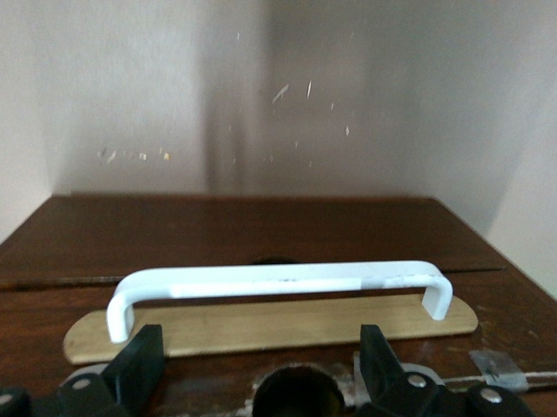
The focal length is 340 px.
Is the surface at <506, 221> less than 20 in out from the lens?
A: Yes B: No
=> A
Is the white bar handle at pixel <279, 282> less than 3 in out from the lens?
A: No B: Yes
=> A
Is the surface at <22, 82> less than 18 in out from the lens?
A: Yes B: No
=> A
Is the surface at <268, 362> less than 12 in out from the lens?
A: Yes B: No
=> A
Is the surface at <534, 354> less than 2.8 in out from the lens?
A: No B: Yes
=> A
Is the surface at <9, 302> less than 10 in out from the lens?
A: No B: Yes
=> B
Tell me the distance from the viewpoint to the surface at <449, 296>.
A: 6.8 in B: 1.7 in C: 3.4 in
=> A
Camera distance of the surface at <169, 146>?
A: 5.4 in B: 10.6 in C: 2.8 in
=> B
